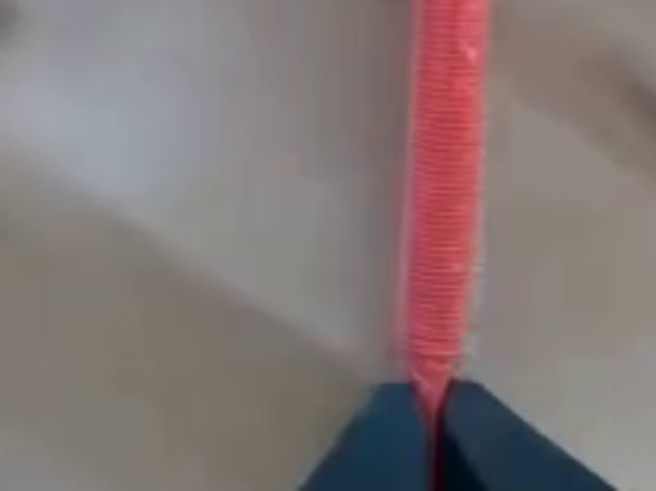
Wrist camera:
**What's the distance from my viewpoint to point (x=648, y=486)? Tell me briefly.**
Point (x=648, y=486) appears at a camera distance of 10.7 cm.

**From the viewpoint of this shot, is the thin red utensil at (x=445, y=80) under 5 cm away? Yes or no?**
No

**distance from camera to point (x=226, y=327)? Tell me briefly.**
The estimated depth of point (x=226, y=327) from the camera is 10.1 cm.

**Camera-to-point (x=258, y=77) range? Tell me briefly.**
From where the picture was taken, point (x=258, y=77) is about 9.6 cm away.

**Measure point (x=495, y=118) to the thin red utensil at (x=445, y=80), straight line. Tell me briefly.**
The straight-line distance between point (x=495, y=118) and the thin red utensil at (x=445, y=80) is 0.6 cm.

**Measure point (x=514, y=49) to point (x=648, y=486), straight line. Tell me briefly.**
The Euclidean distance from point (x=514, y=49) to point (x=648, y=486) measures 4.8 cm.

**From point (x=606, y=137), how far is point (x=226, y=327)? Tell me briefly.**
The distance separating point (x=606, y=137) and point (x=226, y=327) is roughly 4.1 cm.

